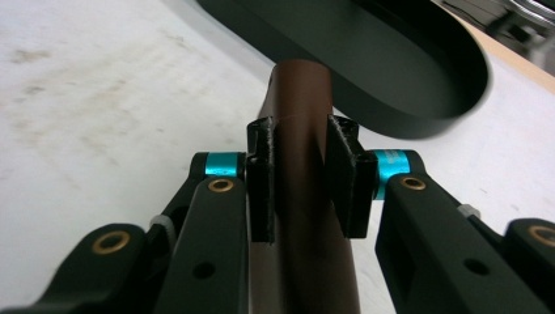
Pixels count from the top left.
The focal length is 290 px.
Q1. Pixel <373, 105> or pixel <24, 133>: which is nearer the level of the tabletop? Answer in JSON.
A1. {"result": "pixel <24, 133>"}

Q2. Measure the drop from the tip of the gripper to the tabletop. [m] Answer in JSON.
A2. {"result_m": 0.067}

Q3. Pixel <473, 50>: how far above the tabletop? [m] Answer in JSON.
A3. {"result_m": 0.027}

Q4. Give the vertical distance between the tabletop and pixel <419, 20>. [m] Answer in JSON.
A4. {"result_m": 0.015}

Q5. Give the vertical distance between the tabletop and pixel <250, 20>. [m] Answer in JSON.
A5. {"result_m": 0.020}

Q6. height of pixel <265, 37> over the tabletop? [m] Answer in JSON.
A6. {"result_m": 0.015}

